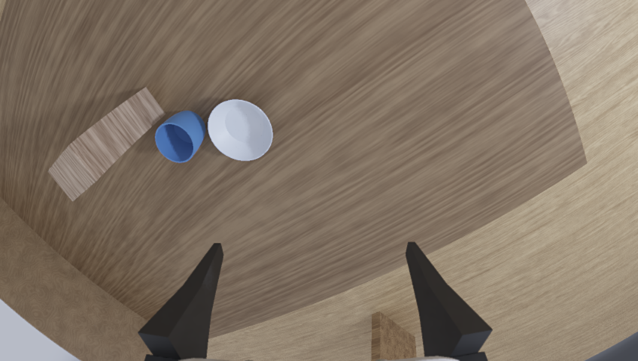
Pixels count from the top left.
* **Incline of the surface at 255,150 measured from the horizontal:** 52°
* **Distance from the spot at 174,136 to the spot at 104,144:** 140 millimetres
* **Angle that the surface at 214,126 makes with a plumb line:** 37°
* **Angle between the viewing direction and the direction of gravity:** 36°
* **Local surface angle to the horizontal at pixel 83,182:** 0°
